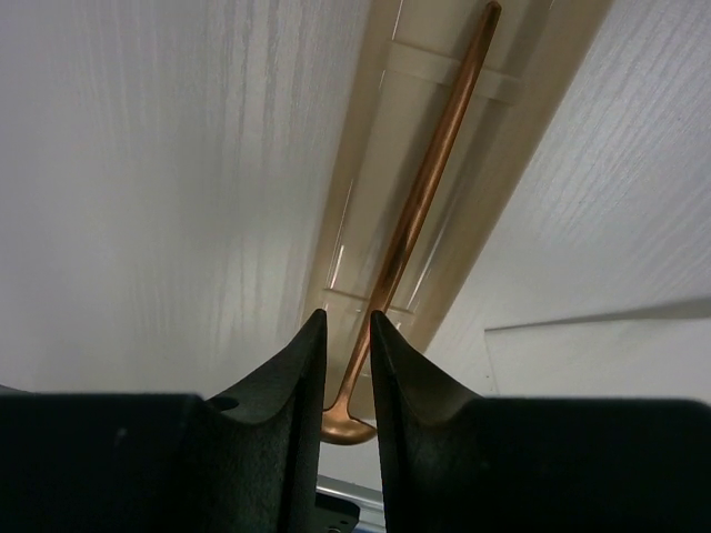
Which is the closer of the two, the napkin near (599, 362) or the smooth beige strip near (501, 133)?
the smooth beige strip
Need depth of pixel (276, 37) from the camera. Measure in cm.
about 12.0 cm
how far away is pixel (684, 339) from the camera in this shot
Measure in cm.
about 16.7 cm
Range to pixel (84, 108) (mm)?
about 145 mm
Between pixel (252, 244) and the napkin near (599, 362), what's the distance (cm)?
about 15.2 cm
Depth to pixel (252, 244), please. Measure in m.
about 0.173 m
